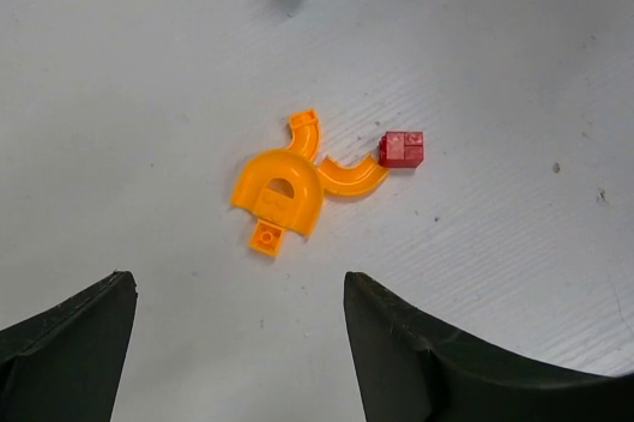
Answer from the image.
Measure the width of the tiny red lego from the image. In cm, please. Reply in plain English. Around 2.3 cm, I'd say.
